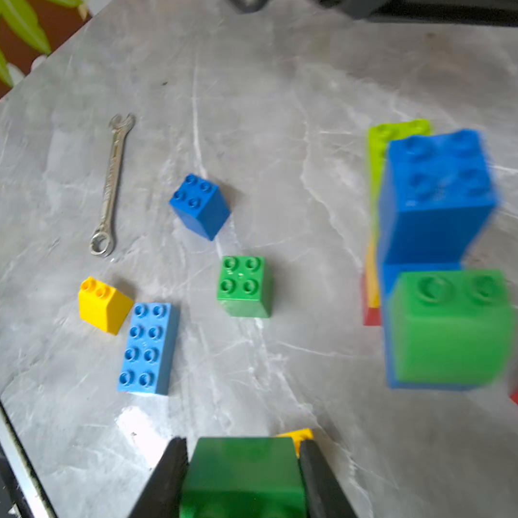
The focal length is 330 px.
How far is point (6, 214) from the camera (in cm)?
37.3
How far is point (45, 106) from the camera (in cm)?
43.8
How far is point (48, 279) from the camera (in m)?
0.320
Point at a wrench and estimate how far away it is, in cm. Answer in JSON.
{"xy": [102, 240], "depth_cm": 31.9}
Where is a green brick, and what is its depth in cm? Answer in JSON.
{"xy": [243, 494], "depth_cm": 8.0}
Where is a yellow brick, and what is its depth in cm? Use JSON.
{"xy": [105, 306], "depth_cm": 25.7}
